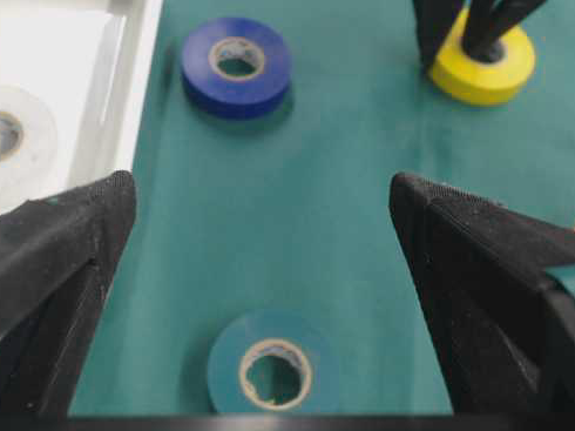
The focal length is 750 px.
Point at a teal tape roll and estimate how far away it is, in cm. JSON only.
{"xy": [259, 335], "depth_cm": 39.9}
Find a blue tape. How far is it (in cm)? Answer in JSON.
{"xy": [223, 96], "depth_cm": 47.7}
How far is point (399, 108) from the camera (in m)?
0.510
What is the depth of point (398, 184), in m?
0.160
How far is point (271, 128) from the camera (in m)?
0.491
